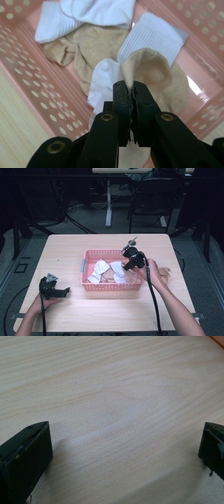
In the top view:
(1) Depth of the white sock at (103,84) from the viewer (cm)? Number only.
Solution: 19.1
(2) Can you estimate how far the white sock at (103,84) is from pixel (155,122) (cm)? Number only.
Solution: 12.6
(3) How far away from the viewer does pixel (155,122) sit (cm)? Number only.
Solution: 6.9
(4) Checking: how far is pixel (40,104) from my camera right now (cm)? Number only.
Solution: 14.3
